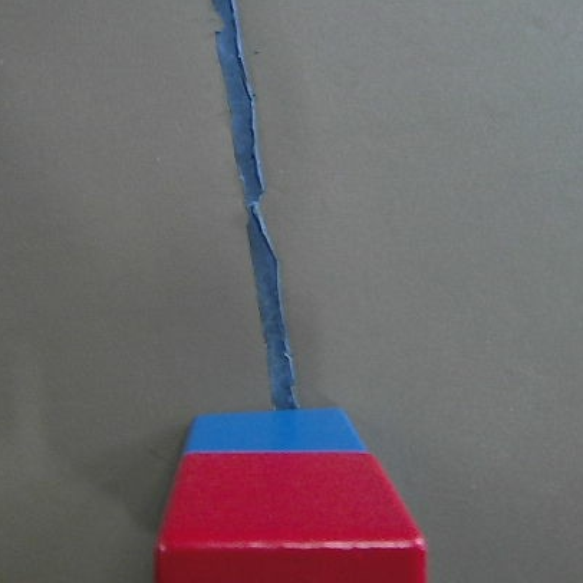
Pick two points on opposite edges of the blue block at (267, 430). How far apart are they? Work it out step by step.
Actual span ≈ 4.9 cm
Opposite edges: (190, 431), (355, 430)
Span in pixels = √((355 − 190)² + (431 − 430)²) = 165 px
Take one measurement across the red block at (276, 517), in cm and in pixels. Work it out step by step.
Actual span ≈ 4.9 cm
Opposite edges: (165, 517), (411, 517)
Span in pixels = 411 − 165 = 246 px
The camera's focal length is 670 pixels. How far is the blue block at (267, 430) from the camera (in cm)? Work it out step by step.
Depth = focal length × actual span ÷ span in pixels = 670 × 4.9 ÷ 165 = 19.9 cm
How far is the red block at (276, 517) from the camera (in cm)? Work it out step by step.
Depth = focal length × actual span ÷ span in pixels = 670 × 4.9 ÷ 246 = 13.3 cm
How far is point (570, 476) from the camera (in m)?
0.223
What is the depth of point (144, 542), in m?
0.221
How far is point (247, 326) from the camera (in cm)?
22.1
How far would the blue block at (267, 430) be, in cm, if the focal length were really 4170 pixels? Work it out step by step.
Depth = focal length × actual span ÷ span in pixels = 4170 × 4.9 ÷ 165 = 123.8 cm
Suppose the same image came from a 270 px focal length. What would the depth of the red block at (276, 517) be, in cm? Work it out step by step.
Depth = focal length × actual span ÷ span in pixels = 270 × 4.9 ÷ 246 = 5.4 cm
